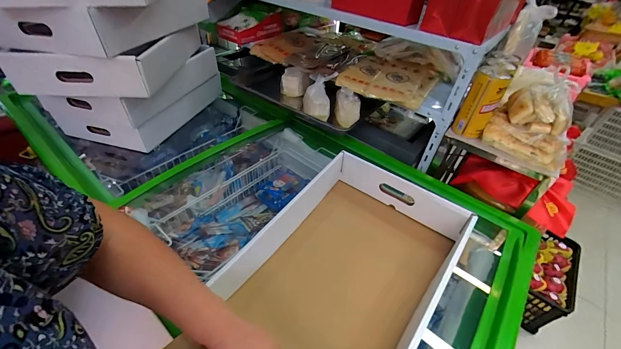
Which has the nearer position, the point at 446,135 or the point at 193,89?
the point at 446,135

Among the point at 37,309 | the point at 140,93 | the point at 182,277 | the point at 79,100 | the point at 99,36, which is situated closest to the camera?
the point at 37,309

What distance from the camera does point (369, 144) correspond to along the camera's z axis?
40.22 inches

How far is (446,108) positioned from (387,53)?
16.49 inches

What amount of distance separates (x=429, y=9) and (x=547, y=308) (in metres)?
1.354

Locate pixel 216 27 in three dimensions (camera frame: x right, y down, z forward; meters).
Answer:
(-0.423, -0.660, 1.247)

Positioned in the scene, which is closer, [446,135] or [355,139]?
[446,135]

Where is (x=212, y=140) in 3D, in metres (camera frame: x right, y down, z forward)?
(-0.426, -0.148, 1.206)

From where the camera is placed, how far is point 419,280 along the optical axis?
0.589m

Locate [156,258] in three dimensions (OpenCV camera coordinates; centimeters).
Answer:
(-20.9, 11.3, 37.6)

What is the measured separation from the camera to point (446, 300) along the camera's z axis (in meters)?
0.817

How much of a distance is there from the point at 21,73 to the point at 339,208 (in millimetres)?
901

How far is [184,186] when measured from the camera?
1114mm

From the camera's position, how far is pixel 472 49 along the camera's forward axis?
76.6cm

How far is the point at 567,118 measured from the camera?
0.728 metres

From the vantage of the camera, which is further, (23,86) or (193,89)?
(193,89)

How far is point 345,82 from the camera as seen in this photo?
3.230 ft

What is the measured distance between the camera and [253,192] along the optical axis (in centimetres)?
116.5

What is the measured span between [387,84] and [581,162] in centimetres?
198.7

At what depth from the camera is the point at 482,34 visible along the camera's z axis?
0.778m

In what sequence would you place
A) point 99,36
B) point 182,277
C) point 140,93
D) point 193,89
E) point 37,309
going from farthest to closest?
point 193,89 > point 140,93 > point 99,36 > point 182,277 > point 37,309

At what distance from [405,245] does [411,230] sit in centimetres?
4.9

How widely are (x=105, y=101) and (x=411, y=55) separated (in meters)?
1.054
